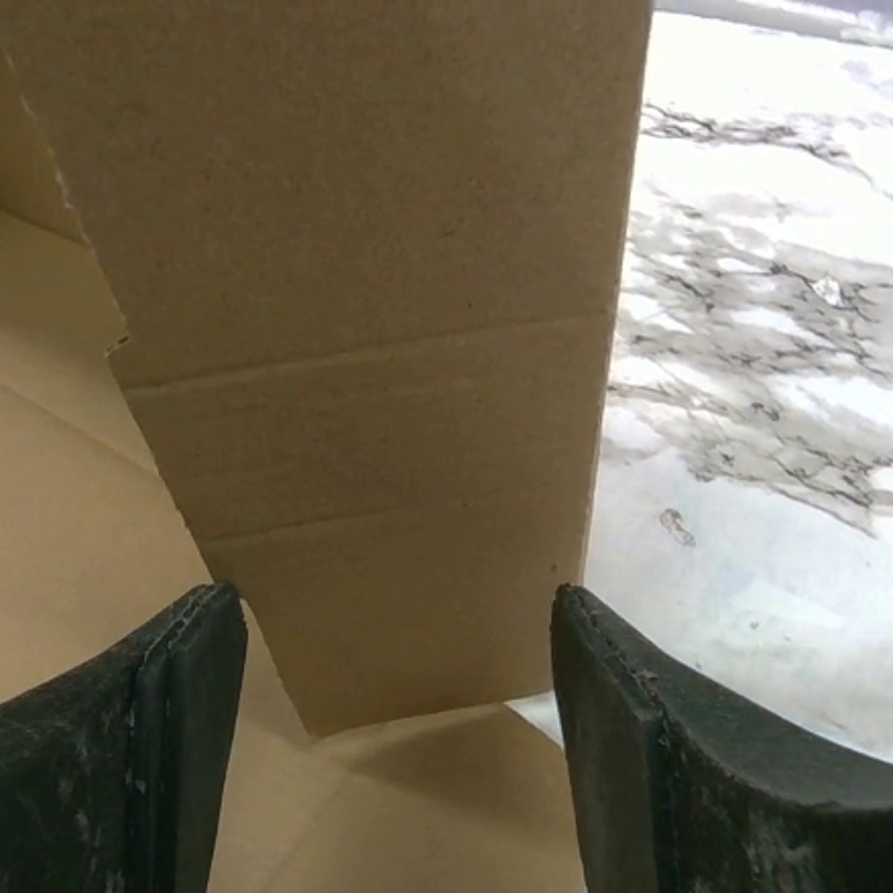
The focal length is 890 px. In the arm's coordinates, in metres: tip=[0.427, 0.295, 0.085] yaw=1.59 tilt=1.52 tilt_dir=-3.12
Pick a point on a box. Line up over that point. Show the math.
Box: at (243, 218)
Going straight down, the gripper lands at: (393, 605)
Offset right in the picture ≈ -0.008 m
Offset up in the picture ≈ 0.004 m
Picture right, in the arm's axes = (cos(yaw), sin(yaw)) = (cos(1.59), sin(1.59)) = (-0.019, 1.000)
Picture up, in the arm's axes = (-sin(yaw), cos(yaw)) = (-1.000, -0.019)
Move = offset right × picture right + offset up × picture up = -0.008 × (-0.019, 1.000) + 0.004 × (-1.000, -0.019) = (-0.004, -0.008) m
New position = tip + move = (0.427, 0.295) + (-0.004, -0.008) = (0.423, 0.287) m
Length of the move = √((-0.004)² + (-0.008)²) = 0.009 m
Lined up before moving (within 0.02 m)? 0.009 < 0.02, so yes
